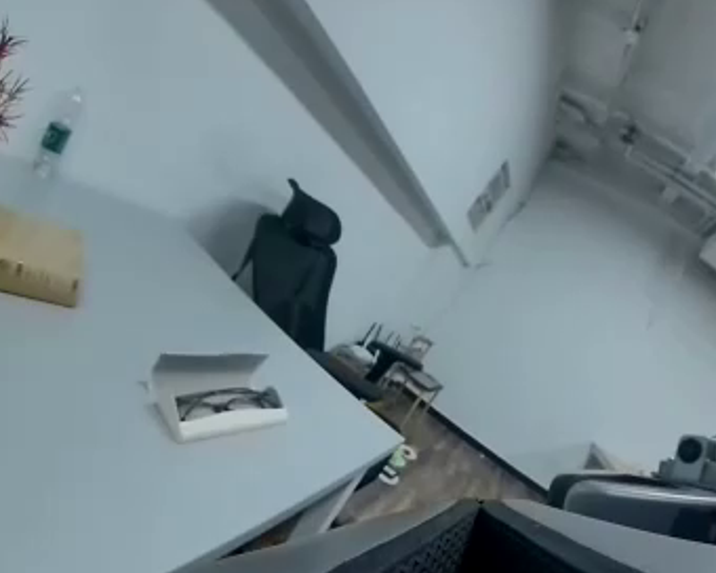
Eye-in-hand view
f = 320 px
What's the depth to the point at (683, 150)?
~1.52 meters.

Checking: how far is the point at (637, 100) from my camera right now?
~1.67 meters.

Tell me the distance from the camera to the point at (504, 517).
~0.08 meters.

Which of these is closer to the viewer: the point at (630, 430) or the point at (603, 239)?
The point at (630, 430).

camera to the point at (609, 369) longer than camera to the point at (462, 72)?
Yep.

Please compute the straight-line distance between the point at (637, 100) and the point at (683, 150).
~0.52 meters.

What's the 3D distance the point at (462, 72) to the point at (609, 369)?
~2.59 meters.

